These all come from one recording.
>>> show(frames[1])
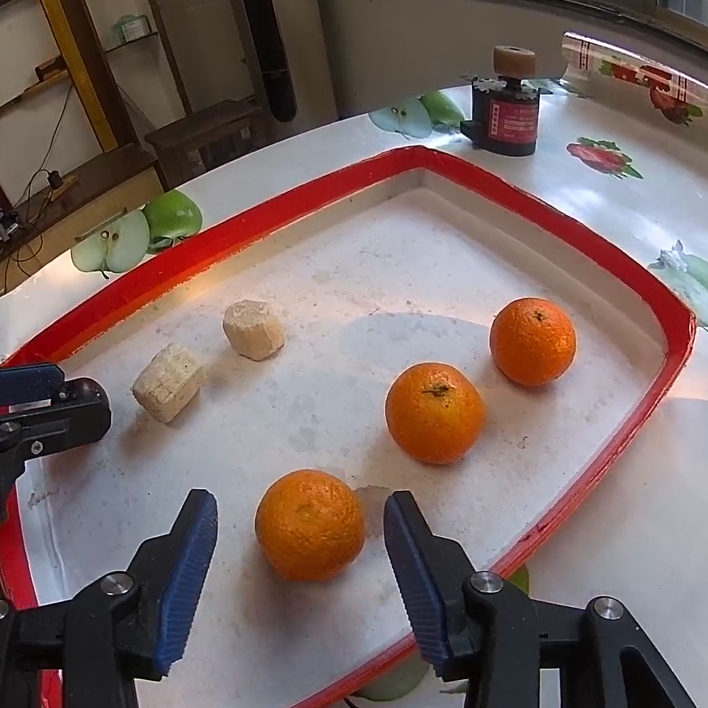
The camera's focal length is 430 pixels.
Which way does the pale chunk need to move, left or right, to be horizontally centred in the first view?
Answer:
Right.
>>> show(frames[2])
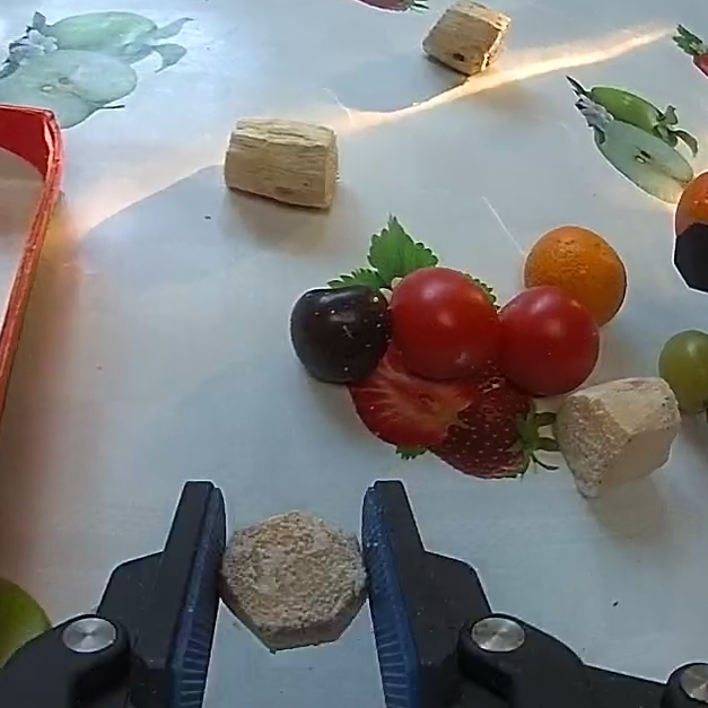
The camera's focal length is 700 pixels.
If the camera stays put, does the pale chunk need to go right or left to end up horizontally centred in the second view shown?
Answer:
Left.
